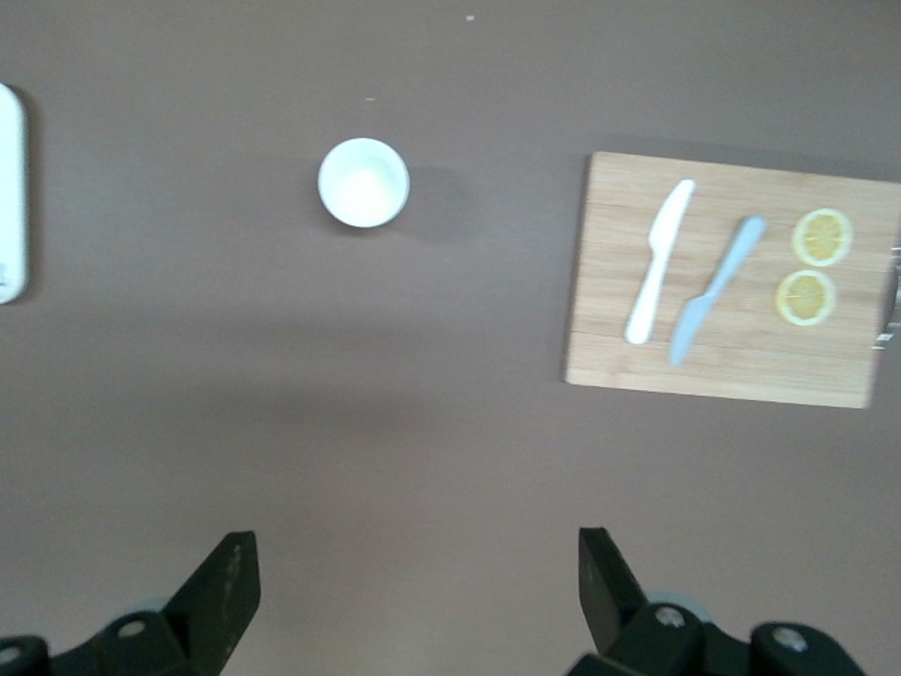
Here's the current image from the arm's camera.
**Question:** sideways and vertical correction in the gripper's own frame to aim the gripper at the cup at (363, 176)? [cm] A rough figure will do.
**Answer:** 7cm left, 17cm up

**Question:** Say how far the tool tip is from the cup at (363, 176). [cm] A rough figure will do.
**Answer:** About 43cm

